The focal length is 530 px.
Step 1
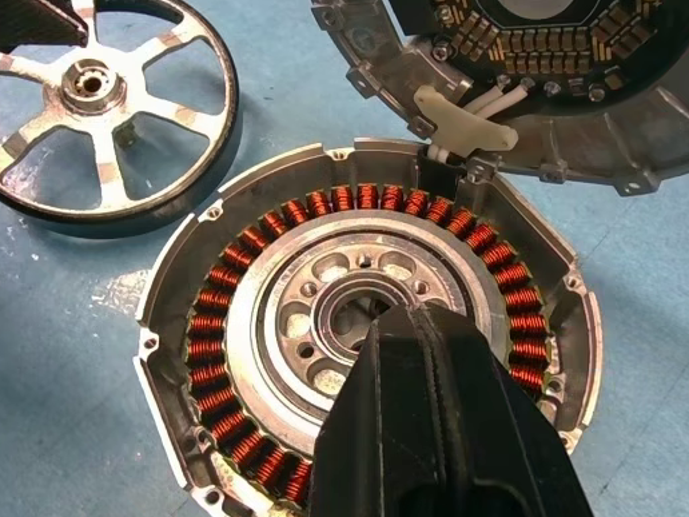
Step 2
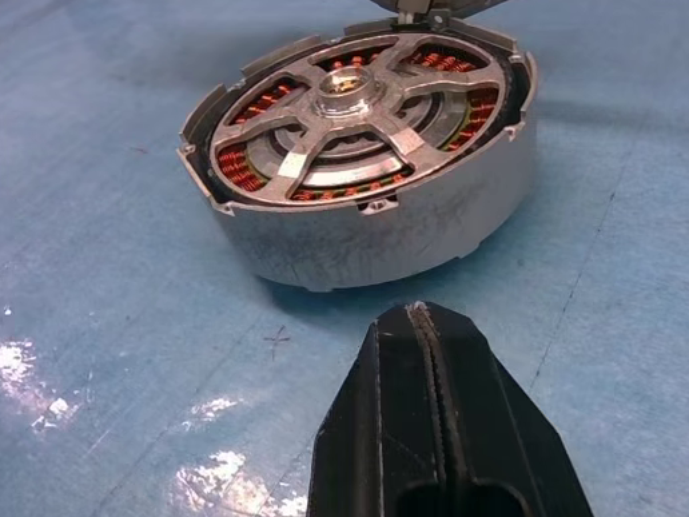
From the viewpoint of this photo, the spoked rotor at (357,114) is 14.0 cm away.
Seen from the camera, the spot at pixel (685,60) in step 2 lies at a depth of 17.8 cm.
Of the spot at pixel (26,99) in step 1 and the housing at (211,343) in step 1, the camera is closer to the housing at (211,343) in step 1.
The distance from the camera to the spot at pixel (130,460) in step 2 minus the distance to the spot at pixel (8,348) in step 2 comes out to -3.7 cm.
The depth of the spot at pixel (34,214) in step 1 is 15.3 cm.
